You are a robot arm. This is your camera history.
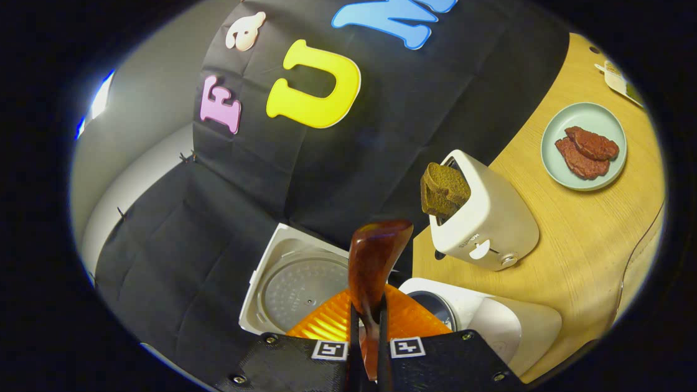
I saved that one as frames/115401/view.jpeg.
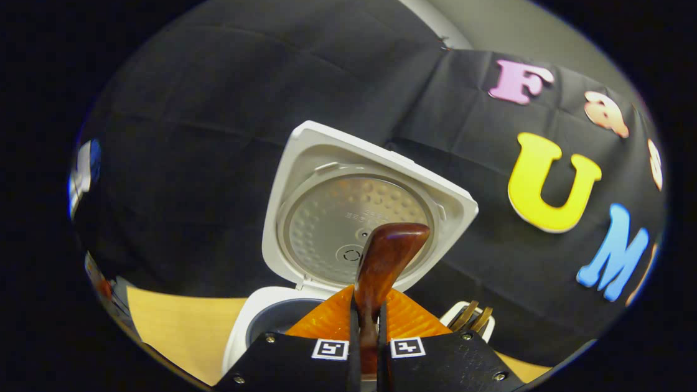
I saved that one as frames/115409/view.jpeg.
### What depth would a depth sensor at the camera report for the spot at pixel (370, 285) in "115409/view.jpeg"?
about 3.4 inches

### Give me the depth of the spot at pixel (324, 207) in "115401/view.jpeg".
about 30.7 inches

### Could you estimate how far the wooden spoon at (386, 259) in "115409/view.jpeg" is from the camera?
about 3.2 inches

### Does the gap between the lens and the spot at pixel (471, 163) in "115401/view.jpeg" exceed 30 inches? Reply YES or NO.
NO

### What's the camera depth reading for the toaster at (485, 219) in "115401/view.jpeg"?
about 8.1 inches

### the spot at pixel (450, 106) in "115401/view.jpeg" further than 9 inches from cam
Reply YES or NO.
YES

